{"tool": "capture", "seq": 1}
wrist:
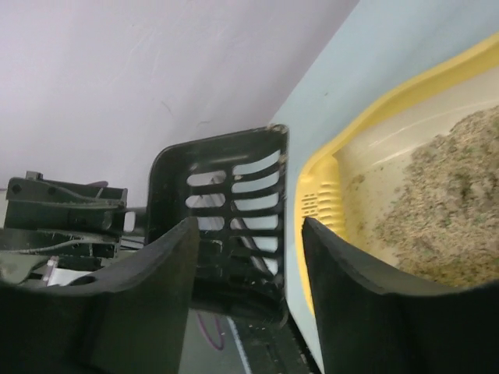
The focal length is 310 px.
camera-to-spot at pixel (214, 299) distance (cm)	17.6
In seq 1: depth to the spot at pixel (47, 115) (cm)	62.0
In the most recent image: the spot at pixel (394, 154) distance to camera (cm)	46.7
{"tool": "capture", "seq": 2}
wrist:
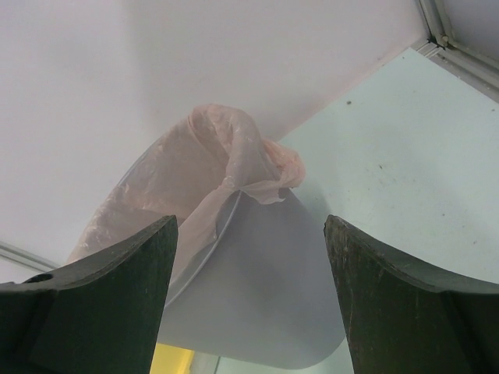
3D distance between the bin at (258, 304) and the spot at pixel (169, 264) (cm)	15.0
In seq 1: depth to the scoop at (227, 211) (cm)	18.2
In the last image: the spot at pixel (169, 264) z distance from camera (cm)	13.6
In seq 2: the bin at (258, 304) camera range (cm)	26.4
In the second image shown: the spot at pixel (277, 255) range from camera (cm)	26.3
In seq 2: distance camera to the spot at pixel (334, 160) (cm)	55.5
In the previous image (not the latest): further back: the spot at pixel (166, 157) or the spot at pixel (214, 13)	spot at pixel (214, 13)
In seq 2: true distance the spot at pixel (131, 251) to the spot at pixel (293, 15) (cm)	58.4
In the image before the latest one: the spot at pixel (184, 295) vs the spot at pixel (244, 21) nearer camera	spot at pixel (184, 295)
